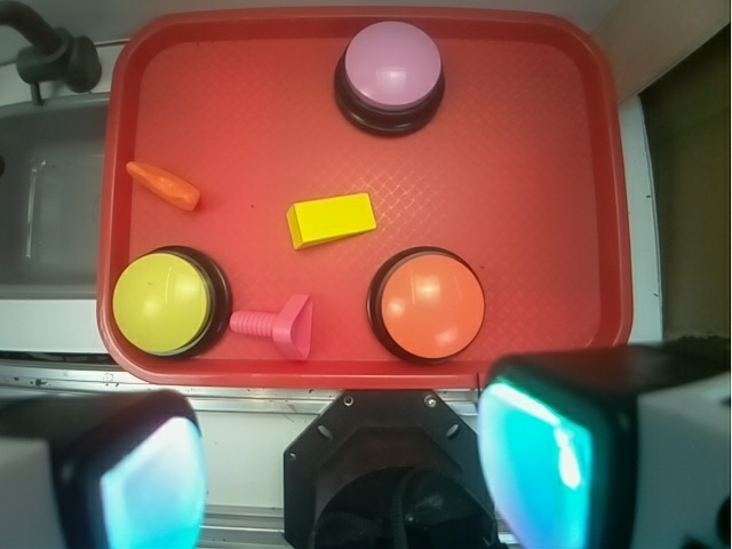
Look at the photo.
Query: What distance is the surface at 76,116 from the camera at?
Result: 31.6 cm
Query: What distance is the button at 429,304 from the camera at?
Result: 26.7 cm
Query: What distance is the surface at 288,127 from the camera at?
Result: 30.9 cm
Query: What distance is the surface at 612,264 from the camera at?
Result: 29.6 cm
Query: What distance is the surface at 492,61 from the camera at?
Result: 31.8 cm
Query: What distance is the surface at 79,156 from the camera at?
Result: 31.7 cm
